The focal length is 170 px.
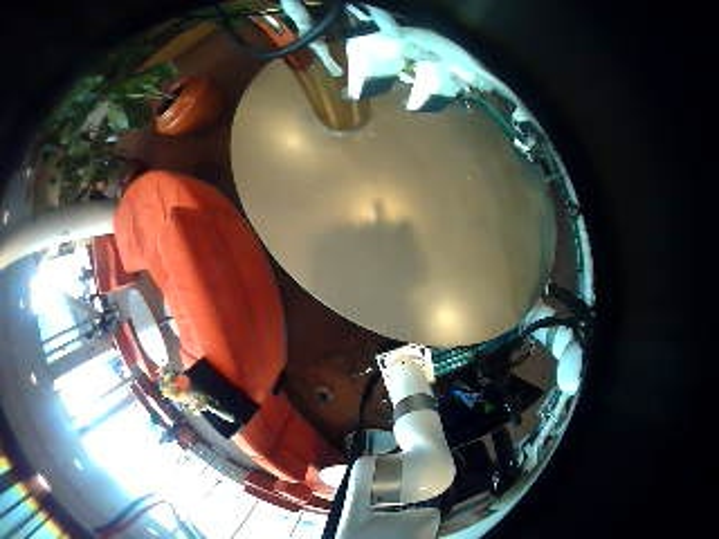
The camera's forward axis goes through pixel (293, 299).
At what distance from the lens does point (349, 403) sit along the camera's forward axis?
127.9cm

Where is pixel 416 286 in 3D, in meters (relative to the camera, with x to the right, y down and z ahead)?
(0.216, -0.022, 0.253)

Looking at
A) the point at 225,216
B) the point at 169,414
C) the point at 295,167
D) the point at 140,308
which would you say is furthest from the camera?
the point at 169,414

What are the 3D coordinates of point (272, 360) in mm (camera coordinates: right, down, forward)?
(-124, 387, 1007)

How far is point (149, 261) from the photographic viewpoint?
1.10 meters

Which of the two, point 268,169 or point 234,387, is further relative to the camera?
point 234,387

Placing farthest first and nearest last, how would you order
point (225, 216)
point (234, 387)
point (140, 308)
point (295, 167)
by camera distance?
point (140, 308) → point (225, 216) → point (234, 387) → point (295, 167)

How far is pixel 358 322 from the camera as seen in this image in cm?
31.2

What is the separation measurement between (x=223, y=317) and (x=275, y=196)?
54.1cm

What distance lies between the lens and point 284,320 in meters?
1.23

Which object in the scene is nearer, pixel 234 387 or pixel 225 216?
pixel 234 387

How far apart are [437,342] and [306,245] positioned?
0.32 m

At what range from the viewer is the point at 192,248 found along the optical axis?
62.0 centimetres

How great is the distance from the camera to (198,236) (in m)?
0.66

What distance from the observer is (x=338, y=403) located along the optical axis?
4.334 feet

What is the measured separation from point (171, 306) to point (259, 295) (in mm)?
778

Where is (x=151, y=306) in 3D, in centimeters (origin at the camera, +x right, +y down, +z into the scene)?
(-135.7, 7.6, 131.6)

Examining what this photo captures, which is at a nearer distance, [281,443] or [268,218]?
[268,218]

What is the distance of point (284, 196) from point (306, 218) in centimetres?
6.5

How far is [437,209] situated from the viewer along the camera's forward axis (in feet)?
0.67

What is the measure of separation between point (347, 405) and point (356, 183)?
1.60 meters

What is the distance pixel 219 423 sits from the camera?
72.8cm

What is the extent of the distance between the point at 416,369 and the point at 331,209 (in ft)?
1.30
